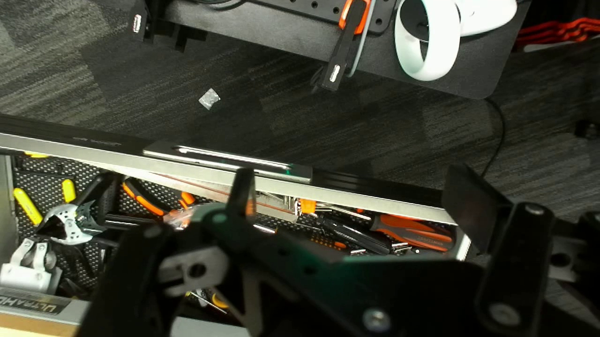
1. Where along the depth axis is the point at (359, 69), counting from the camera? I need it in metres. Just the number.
0.43
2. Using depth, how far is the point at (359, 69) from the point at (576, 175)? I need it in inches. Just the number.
49
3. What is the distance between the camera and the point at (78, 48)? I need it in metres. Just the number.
1.20
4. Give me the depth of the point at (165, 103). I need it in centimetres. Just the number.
124
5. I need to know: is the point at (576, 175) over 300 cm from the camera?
no
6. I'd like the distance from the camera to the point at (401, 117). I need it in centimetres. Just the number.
121
